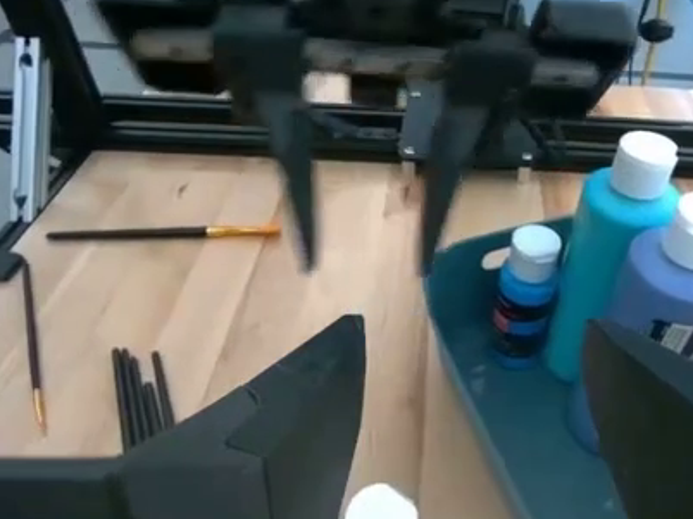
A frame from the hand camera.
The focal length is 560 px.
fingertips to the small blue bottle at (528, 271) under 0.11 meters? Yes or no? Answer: no
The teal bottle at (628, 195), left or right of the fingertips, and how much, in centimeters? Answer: right 8.6 centimeters
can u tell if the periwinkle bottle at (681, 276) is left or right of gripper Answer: right
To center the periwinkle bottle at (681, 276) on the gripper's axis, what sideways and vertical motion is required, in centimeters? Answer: right 9.5 centimeters and down 2.7 centimeters
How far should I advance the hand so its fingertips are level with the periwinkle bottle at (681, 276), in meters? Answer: 0.124 meters
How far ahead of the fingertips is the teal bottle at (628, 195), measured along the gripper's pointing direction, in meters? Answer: 0.172 meters
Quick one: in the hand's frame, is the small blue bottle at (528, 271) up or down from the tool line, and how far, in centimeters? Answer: down 5.2 centimeters
